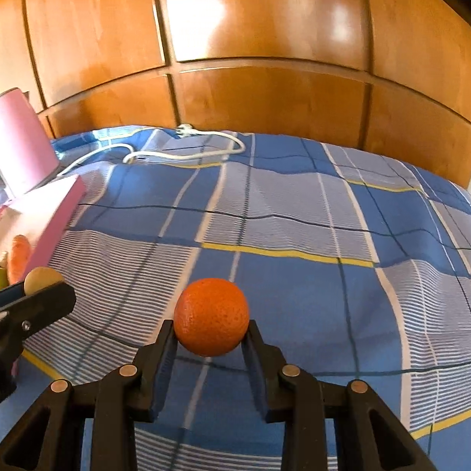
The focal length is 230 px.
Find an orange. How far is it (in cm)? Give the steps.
Location: (212, 311)
Edges: (211, 278), (211, 356)
Size in the image = 356 - 278 = 78 px
Actual size ≈ 3.6 cm
Distance from the camera = focal length * actual size / size in the image = 230 * 3.6 / 78 = 10.6 cm
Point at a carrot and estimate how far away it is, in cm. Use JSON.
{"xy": [20, 251], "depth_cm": 19.5}
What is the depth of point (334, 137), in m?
0.37
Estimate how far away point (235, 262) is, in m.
0.19
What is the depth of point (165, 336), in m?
0.10
